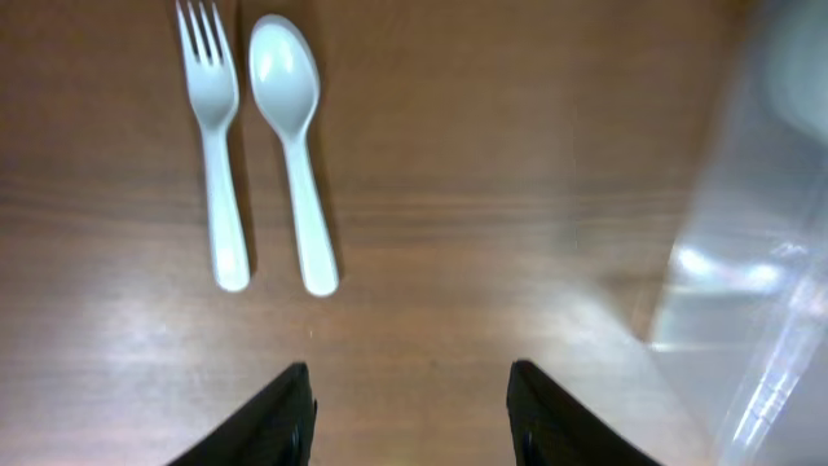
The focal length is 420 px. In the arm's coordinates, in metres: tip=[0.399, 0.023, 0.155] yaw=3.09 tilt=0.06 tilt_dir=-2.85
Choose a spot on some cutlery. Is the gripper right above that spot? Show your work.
Cutlery: pixel (282, 66)
Going straight down, the gripper lands at: (399, 170)
Gap right in the picture ≈ -0.058 m
Gap up in the picture ≈ 0.058 m
Picture right, in the arm's axes = (cos(yaw), sin(yaw)) = (cos(3.09), sin(3.09)) = (-0.999, 0.052)
Picture up, in the arm's axes = (-sin(yaw), cos(yaw)) = (-0.052, -0.999)
Move = gap right × picture right + gap up × picture up = -0.058 × (-0.999, 0.052) + 0.058 × (-0.052, -0.999) = (0.055, -0.061) m
Goal = tip + move = (0.399, 0.023) + (0.055, -0.061) = (0.454, -0.038) m
Distance to move = √(0.055² + (-0.061)²) = 0.082 m
Lined up (within 0.02 m)? 0.082 ≥ 0.02, so no
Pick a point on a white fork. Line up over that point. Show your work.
White fork: pixel (208, 66)
Going straight down, the gripper lands at: (399, 170)
Gap right in the picture ≈ -0.095 m
Gap up in the picture ≈ 0.058 m
Picture right, in the arm's axes = (cos(yaw), sin(yaw)) = (cos(3.09), sin(3.09)) = (-0.999, 0.052)
Picture up, in the arm's axes = (-sin(yaw), cos(yaw)) = (-0.052, -0.999)
Move = gap right × picture right + gap up × picture up = -0.095 × (-0.999, 0.052) + 0.058 × (-0.052, -0.999) = (0.092, -0.063) m
Goal = tip + move = (0.399, 0.023) + (0.092, -0.063) = (0.491, -0.040) m
Distance to move = √(0.092² + (-0.063)²) = 0.112 m
Lined up before moving (within 0.02 m)? 0.112 ≥ 0.02, so no
